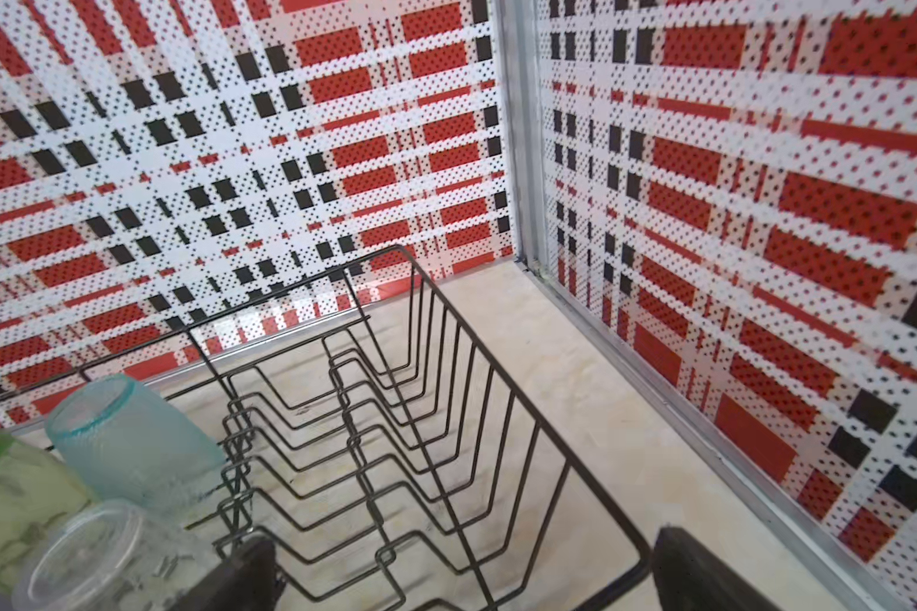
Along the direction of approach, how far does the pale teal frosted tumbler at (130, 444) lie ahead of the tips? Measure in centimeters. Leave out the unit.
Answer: 14.6
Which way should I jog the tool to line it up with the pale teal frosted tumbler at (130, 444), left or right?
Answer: left
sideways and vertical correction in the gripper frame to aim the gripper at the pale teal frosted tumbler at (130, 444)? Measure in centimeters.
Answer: left 22.3, then down 8.9
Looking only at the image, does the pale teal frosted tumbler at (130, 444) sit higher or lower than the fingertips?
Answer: higher
